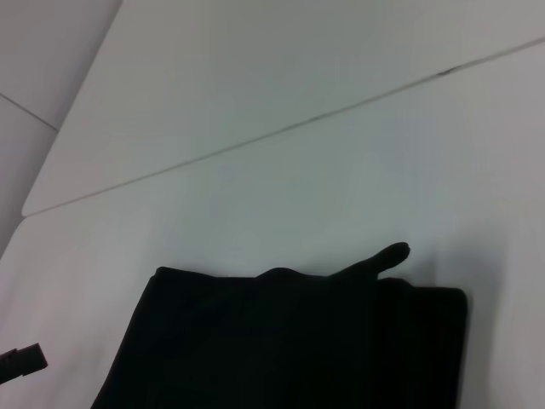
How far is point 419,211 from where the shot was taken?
0.313 meters

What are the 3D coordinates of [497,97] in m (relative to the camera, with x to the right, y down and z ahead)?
(0.135, -0.066, 0.318)

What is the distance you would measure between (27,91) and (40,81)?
32mm

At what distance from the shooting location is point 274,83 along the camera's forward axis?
50.0cm

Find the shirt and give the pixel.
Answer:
(289, 342)

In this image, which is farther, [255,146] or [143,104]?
[143,104]

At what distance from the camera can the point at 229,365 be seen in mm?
323

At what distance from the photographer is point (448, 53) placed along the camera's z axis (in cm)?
36.4

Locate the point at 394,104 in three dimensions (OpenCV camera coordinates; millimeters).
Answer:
(85, -73, 374)

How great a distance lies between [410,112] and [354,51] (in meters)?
0.107

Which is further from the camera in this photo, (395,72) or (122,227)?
(122,227)

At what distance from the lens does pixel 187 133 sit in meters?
0.568

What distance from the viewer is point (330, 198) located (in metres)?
0.369

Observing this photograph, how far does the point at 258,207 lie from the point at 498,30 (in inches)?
8.40

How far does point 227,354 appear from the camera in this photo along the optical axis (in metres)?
0.329

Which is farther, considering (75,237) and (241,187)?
(75,237)

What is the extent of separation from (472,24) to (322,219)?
0.562 feet

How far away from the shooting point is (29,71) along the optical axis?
0.895 meters
